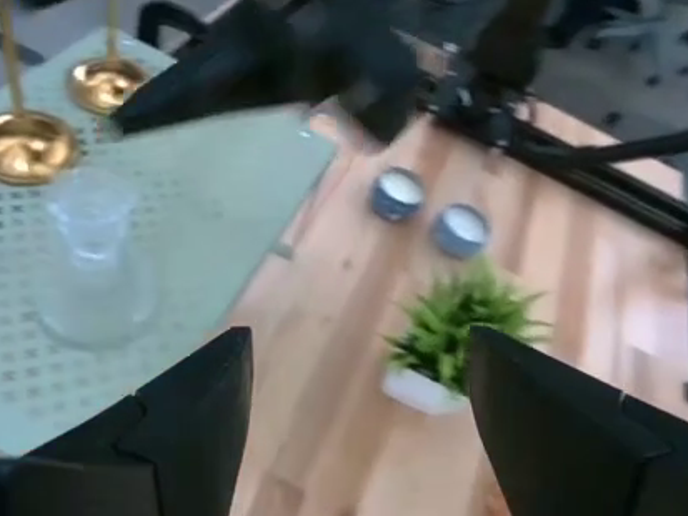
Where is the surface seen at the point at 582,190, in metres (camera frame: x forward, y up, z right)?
(0.809, 0.099, 0.348)

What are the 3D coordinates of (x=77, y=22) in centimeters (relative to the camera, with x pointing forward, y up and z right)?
(191.3, 86.4, -97.7)

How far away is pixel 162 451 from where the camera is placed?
0.195 ft

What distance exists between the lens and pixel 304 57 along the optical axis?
0.192 m

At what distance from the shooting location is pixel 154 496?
0.186 feet

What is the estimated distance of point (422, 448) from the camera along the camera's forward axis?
0.486 metres

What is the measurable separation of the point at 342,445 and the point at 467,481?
11.8 cm

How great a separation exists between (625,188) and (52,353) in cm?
80.9

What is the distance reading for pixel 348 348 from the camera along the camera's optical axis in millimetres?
524

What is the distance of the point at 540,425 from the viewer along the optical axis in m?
0.080

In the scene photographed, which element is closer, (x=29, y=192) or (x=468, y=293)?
(x=29, y=192)

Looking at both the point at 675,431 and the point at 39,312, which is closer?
the point at 675,431

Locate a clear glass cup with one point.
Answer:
(90, 257)

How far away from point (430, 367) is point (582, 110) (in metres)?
2.527

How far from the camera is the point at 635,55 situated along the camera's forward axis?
9.617ft

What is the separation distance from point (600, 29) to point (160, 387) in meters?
3.454

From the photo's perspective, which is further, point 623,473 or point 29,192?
point 29,192

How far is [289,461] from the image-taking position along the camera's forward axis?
441 millimetres
